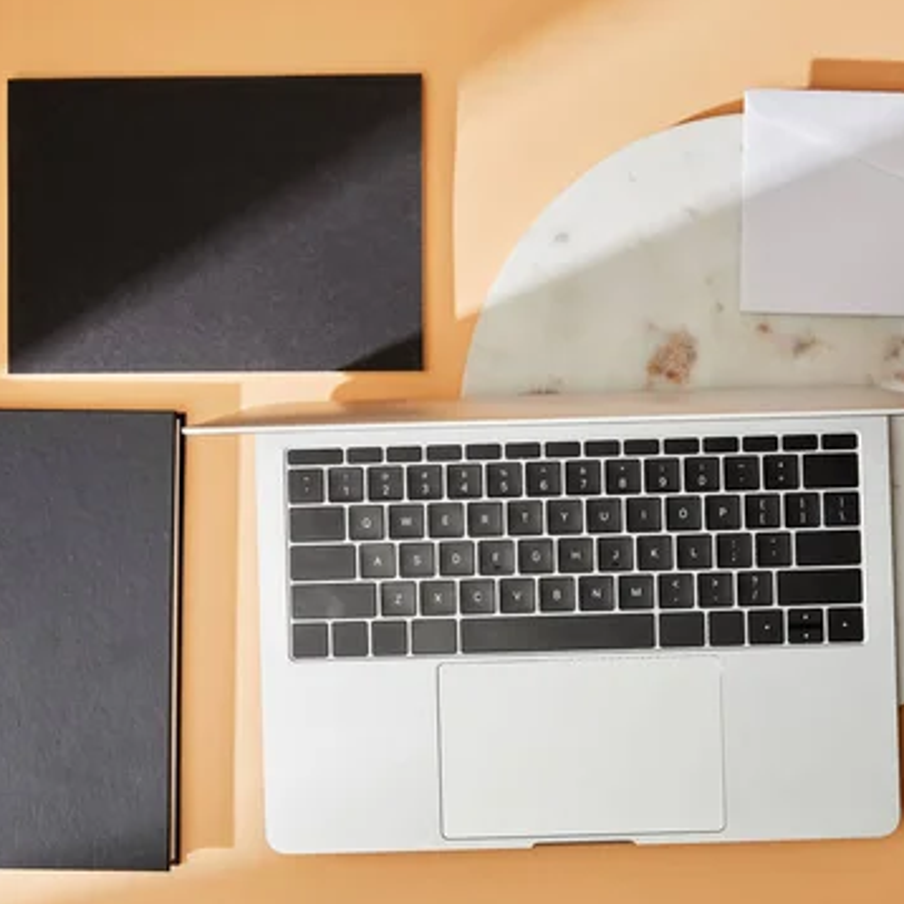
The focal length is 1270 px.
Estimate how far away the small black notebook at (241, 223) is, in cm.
92.9
